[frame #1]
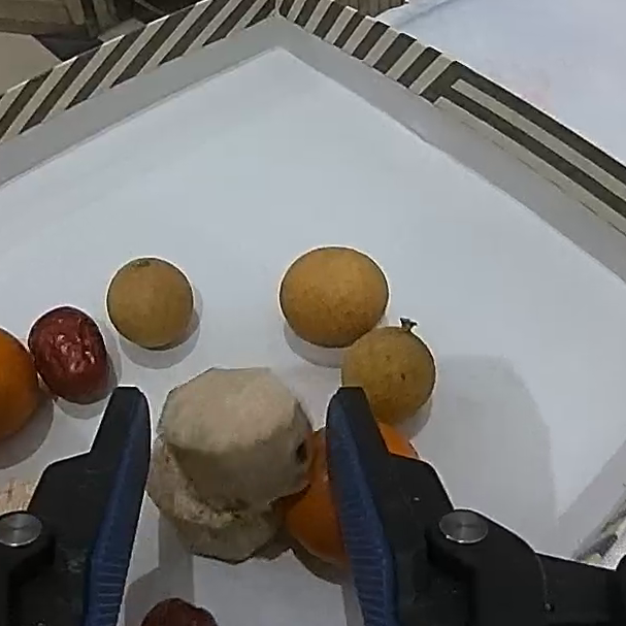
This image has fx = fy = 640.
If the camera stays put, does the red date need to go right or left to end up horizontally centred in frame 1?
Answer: Right.
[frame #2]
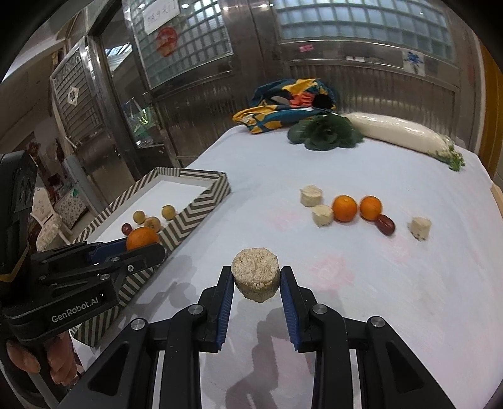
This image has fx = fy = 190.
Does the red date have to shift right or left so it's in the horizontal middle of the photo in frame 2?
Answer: Left.
